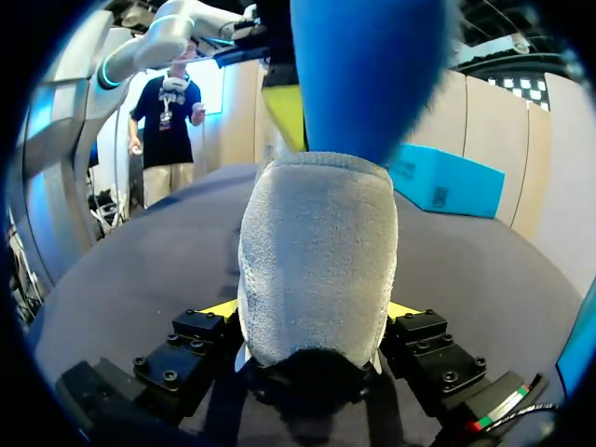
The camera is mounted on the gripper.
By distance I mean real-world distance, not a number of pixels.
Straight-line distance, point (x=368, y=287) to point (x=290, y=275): 1 inch.
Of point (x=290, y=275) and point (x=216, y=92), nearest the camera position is point (x=290, y=275).
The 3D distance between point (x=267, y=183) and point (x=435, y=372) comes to 3 inches.
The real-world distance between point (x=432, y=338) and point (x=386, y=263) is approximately 2 inches.
